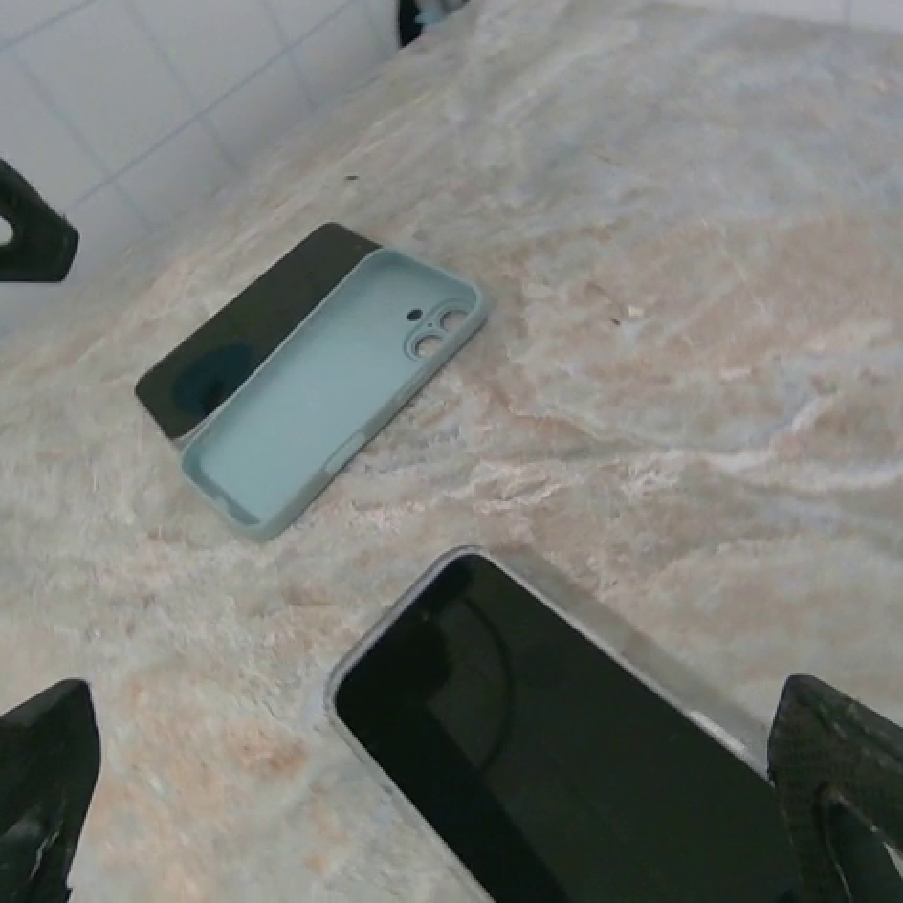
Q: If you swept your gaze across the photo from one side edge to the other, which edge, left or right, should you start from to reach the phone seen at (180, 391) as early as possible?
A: Left
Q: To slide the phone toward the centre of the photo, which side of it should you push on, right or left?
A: Left
